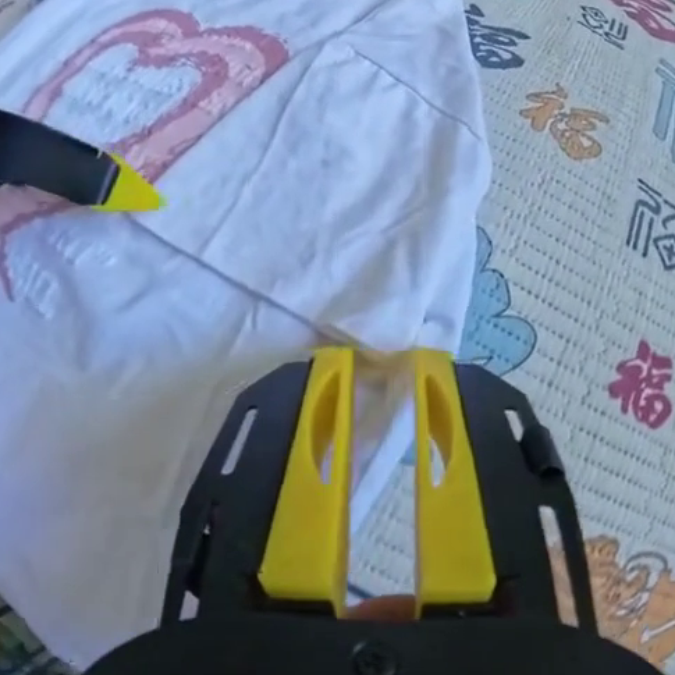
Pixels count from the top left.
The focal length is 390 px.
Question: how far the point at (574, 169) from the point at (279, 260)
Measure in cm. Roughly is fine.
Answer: 22 cm or so.

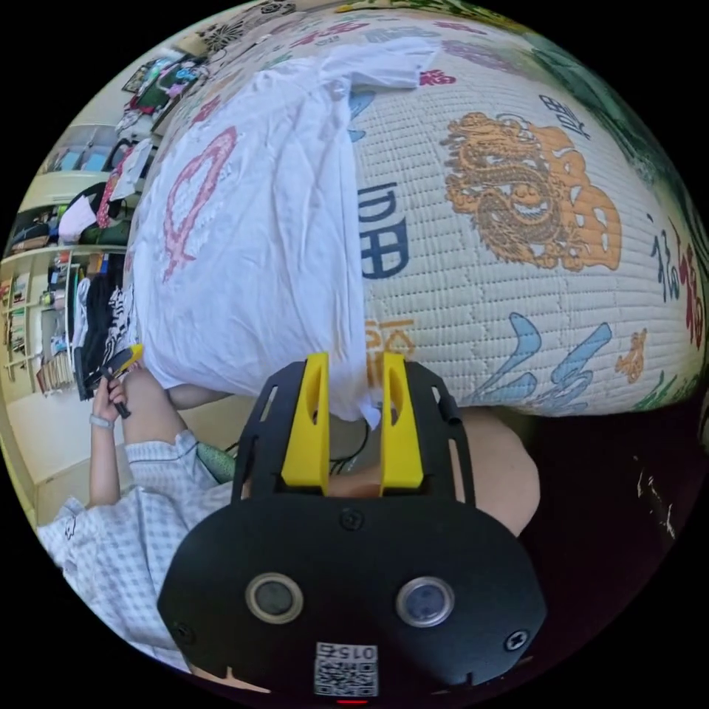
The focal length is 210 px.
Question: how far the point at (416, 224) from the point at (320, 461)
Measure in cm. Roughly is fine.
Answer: 18 cm or so.

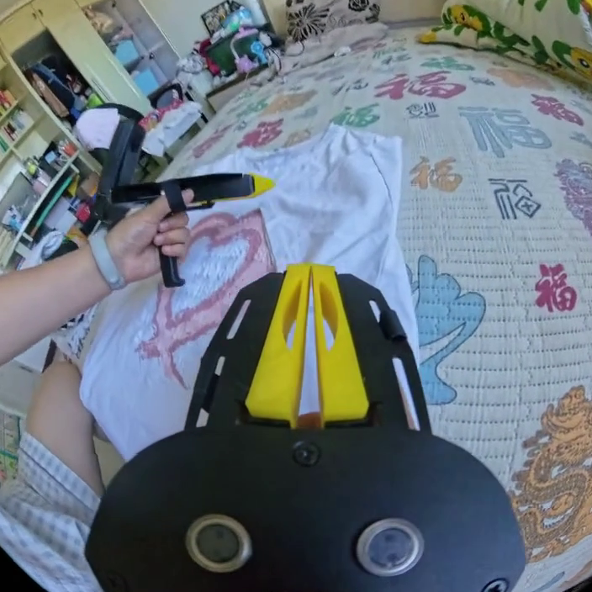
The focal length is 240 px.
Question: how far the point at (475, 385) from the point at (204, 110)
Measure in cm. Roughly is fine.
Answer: 244 cm or so.

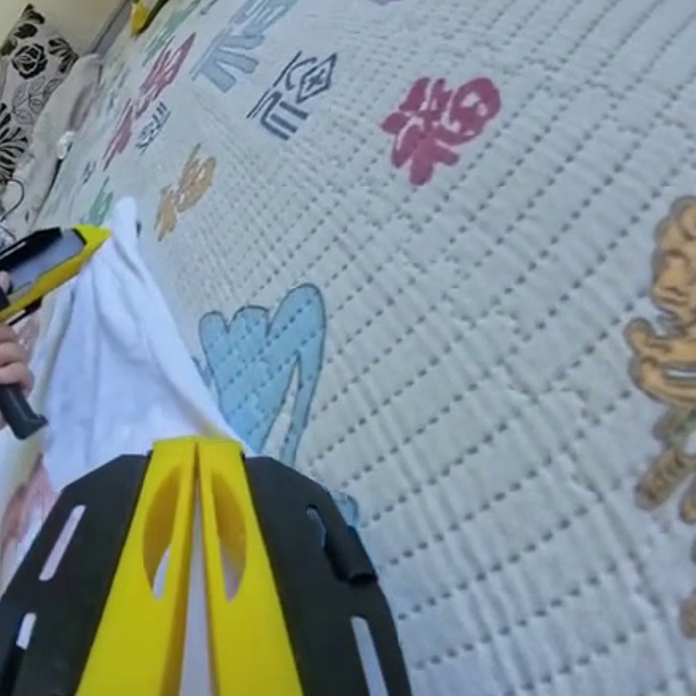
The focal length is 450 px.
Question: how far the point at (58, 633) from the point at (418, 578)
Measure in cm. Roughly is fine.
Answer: 9 cm or so.

